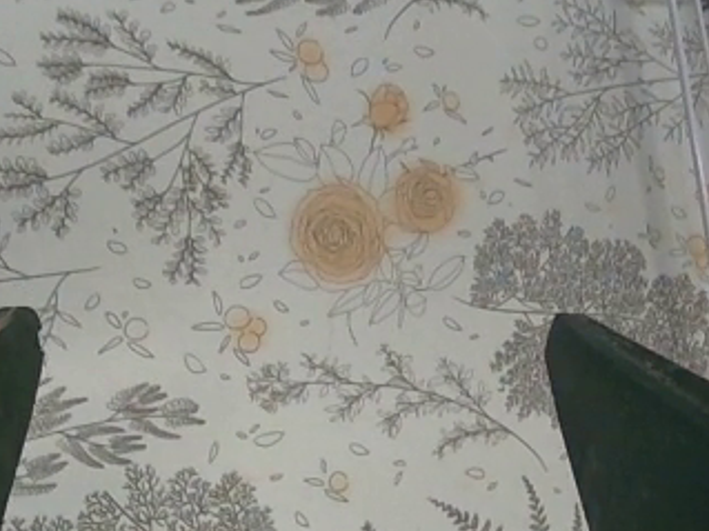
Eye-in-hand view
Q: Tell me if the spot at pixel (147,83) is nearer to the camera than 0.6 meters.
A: yes
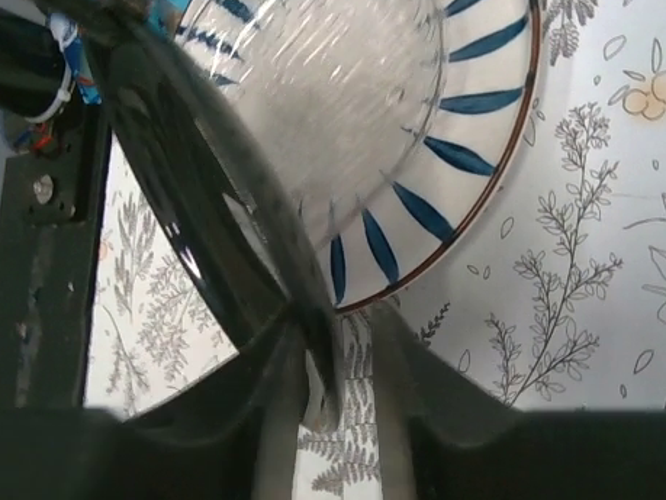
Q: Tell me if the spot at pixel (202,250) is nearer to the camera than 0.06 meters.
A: no
